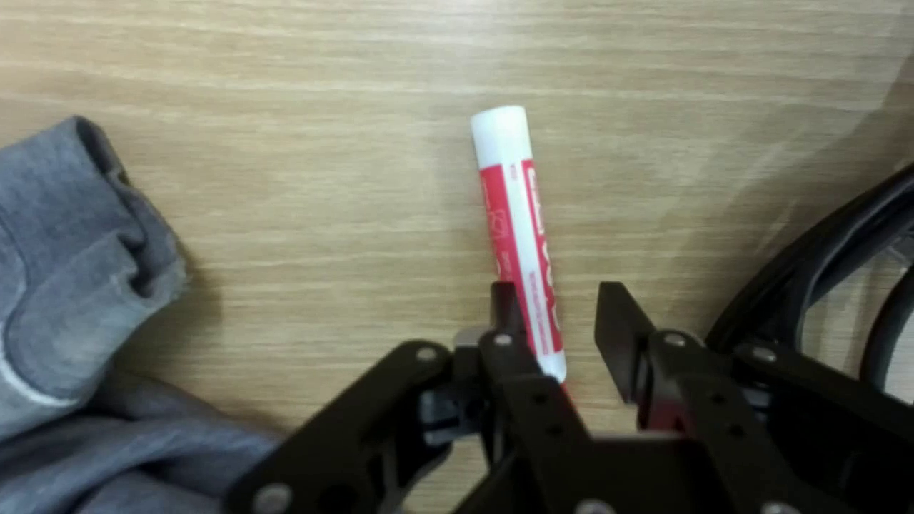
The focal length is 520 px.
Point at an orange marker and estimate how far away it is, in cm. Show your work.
Location: (515, 214)
Edges: (493, 251), (545, 242)
Size in the image = √((545 - 493)² + (251 - 242)²) = 53 px
Real size ≈ 1.7 cm
Distance from the camera = focal length · real size / size in the image = 520 · 1.7 / 53 = 16.7 cm
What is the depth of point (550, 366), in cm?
17.5
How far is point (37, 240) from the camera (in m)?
0.172
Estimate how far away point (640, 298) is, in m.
0.184
